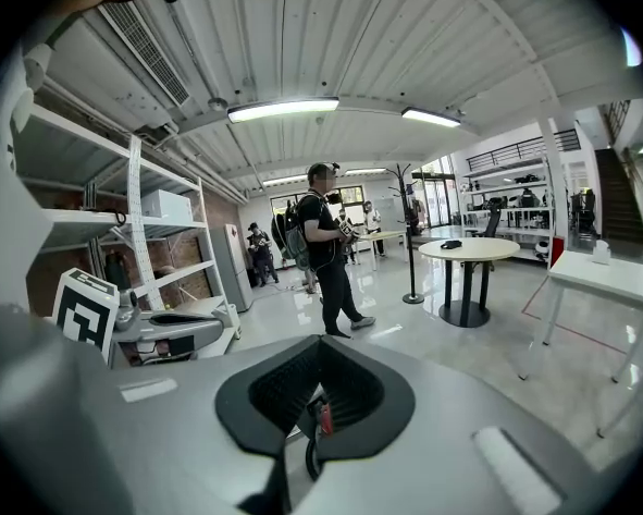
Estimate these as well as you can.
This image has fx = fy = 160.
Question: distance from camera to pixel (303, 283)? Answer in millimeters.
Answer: 3433 millimeters

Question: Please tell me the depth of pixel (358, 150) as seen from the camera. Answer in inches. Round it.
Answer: 131 inches

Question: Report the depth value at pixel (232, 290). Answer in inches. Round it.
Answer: 94 inches

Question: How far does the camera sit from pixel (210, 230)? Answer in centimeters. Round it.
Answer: 223 centimeters

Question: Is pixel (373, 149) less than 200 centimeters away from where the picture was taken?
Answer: No

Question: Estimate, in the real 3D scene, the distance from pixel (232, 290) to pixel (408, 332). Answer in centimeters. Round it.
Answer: 247 centimeters

